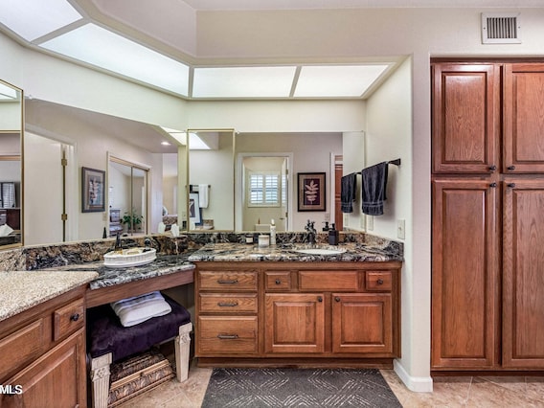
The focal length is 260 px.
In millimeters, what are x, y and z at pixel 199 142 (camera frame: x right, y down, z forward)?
(-731, -621, 2540)

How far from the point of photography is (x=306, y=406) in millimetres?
1676

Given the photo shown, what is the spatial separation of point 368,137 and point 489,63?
0.96 meters

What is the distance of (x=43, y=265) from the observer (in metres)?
1.76

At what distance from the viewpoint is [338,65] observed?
201 centimetres

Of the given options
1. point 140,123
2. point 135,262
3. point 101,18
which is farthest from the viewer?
point 140,123

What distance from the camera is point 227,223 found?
2587 mm

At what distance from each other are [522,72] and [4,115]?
3.58 meters

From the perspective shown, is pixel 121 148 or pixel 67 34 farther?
pixel 121 148

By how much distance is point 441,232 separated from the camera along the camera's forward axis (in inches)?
74.4

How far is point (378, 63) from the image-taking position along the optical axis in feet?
6.49

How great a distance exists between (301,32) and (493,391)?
293cm

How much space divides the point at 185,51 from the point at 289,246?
1817 millimetres

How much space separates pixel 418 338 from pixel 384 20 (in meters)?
2.30

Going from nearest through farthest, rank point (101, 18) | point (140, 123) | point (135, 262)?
1. point (101, 18)
2. point (135, 262)
3. point (140, 123)

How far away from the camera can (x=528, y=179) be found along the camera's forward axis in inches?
75.5

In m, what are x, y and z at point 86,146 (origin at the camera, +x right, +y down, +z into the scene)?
(-1.48, -0.46, 1.98)

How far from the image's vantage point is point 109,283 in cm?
154

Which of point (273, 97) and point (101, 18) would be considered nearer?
point (101, 18)

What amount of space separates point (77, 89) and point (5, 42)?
1.42 ft

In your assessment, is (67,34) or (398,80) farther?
(398,80)

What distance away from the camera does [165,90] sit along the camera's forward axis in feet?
7.63

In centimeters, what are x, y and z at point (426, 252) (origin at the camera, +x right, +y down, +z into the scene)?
(110, 34, 188)
